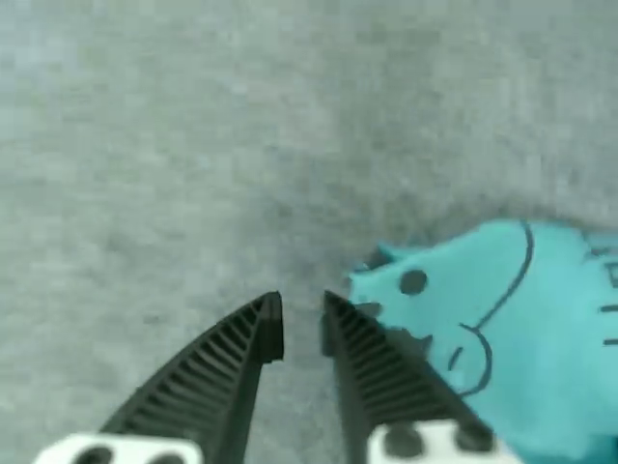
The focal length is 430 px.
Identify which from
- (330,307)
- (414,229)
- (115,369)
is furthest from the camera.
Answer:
(414,229)

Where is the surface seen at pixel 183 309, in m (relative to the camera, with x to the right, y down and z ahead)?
(-0.051, 0.031, 0.180)

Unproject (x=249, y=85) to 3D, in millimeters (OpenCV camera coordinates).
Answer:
(-26, -65, 194)

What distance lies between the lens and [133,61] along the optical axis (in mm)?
187

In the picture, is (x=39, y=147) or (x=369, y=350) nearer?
(x=369, y=350)

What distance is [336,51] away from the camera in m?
0.20

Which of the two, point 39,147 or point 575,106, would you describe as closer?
point 39,147

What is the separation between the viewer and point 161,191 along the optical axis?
0.18 metres

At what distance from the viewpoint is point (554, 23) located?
22.1 cm

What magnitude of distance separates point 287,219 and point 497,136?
0.11 meters

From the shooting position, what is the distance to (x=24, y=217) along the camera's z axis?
0.17 meters

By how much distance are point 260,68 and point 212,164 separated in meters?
0.05

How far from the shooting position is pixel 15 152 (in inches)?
6.93

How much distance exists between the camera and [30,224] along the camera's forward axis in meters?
0.17

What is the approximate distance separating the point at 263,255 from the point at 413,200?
73 millimetres

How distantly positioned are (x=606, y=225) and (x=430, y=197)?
0.09 metres

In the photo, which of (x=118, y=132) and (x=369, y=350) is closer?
(x=369, y=350)

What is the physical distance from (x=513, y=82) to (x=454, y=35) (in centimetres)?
3.7

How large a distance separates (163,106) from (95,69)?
0.03 metres

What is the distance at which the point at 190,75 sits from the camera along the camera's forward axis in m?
0.19

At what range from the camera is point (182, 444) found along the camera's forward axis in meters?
0.07

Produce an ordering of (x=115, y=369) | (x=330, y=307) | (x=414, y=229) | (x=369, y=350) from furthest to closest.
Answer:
(x=414, y=229) > (x=115, y=369) > (x=330, y=307) > (x=369, y=350)

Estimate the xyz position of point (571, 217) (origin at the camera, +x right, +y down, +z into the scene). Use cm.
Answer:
(12.7, -0.7, 21.1)
